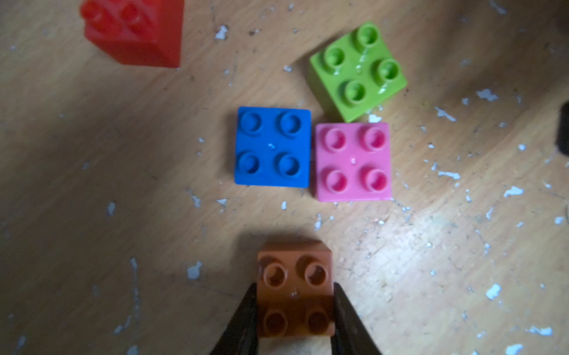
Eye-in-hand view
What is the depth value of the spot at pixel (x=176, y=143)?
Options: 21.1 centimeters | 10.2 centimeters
10.2 centimeters
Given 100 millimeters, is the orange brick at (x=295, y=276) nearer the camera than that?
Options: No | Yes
Yes
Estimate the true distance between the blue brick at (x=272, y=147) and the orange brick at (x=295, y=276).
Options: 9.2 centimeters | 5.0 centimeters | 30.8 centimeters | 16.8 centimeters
5.0 centimeters
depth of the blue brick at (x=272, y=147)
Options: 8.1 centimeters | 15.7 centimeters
8.1 centimeters
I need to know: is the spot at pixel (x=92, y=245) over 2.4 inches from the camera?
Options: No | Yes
Yes
